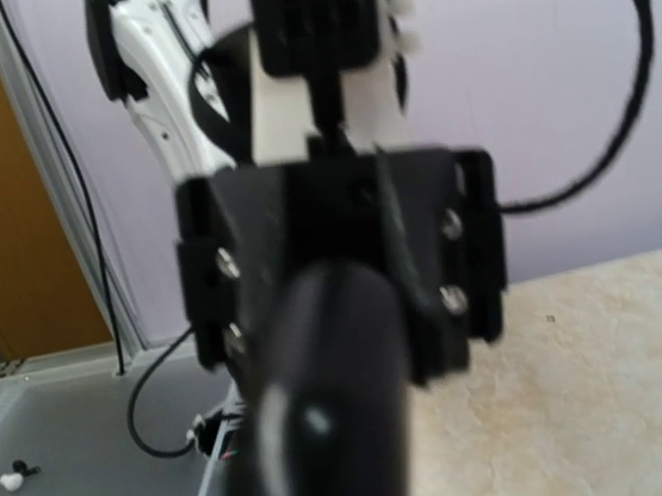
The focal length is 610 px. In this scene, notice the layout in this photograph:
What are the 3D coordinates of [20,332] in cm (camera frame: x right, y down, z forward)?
(-78.0, 21.0, 142.4)

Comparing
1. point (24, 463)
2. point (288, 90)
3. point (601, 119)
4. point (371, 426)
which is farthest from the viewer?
point (601, 119)

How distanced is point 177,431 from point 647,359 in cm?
47.6

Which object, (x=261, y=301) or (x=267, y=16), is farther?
(x=267, y=16)

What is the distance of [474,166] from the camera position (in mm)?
187

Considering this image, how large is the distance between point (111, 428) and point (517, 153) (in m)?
0.566

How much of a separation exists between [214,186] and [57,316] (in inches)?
54.84

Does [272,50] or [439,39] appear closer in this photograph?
[272,50]

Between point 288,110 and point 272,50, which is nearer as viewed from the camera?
point 272,50

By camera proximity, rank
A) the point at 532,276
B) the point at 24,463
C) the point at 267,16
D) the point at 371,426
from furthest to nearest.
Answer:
the point at 532,276
the point at 24,463
the point at 267,16
the point at 371,426

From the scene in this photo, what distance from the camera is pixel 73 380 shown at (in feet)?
2.542

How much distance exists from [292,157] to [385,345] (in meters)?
0.122

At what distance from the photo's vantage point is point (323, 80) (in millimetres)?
173

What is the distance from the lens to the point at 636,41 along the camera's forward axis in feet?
2.075

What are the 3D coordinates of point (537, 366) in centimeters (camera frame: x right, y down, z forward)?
(19.8, 11.4, 56.1)

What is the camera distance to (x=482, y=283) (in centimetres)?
18.7

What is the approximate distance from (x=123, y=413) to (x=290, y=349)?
26.23 inches

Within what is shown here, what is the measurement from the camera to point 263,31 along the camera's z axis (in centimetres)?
16.3

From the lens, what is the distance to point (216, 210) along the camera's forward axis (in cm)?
15.6

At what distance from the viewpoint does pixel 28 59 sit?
620 millimetres

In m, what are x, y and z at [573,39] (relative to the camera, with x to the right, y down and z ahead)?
(0.272, -0.234, 0.637)

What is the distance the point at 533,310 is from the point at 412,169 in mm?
542

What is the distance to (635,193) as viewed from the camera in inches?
27.87
